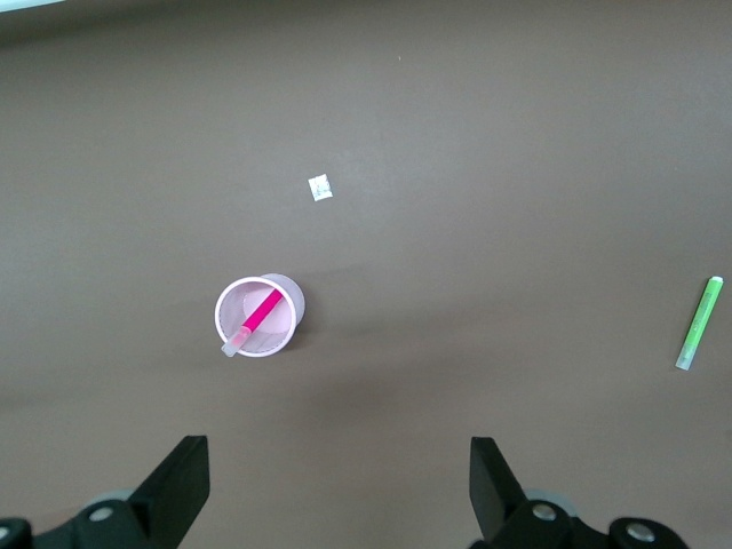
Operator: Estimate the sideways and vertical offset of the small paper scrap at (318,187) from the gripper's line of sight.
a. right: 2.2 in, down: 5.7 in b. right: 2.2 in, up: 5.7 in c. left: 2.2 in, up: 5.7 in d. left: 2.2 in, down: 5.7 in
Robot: c
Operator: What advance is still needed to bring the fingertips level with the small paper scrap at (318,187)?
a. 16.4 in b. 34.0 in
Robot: a
